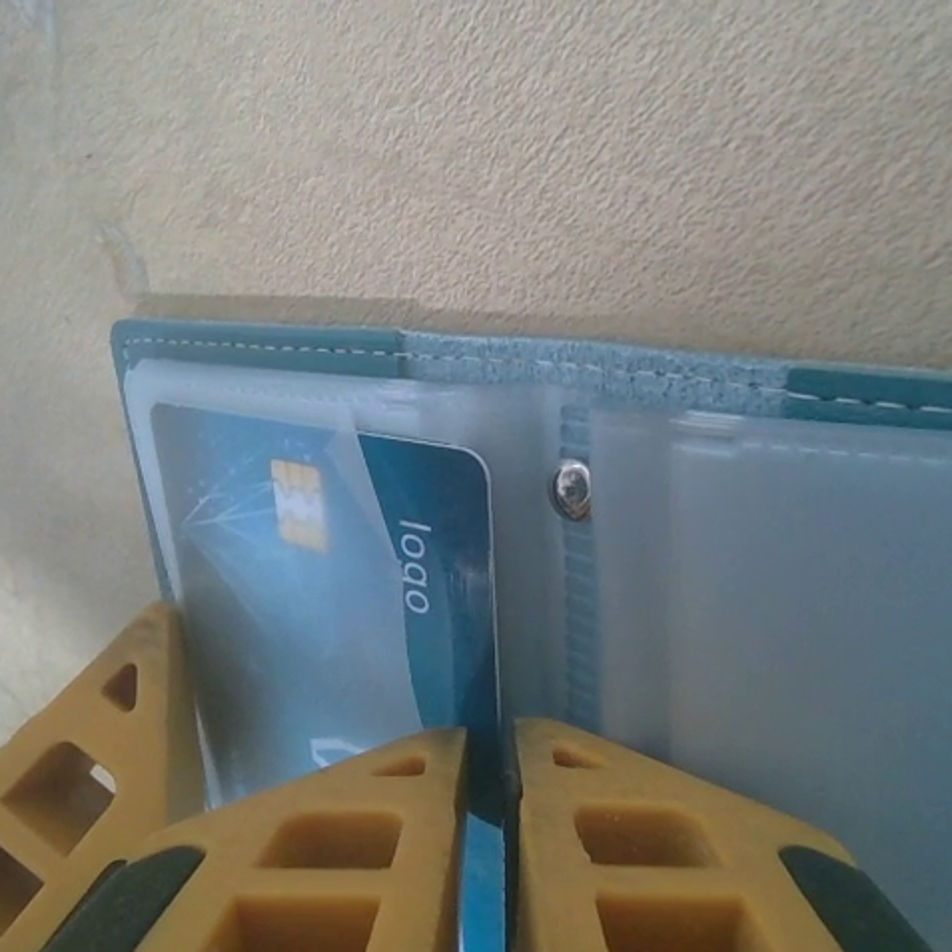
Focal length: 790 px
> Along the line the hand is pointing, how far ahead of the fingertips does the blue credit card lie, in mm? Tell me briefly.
Something like 6 mm.
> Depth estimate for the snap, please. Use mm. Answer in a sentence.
It's 79 mm away.
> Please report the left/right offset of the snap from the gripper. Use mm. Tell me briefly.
Roughly 8 mm right.
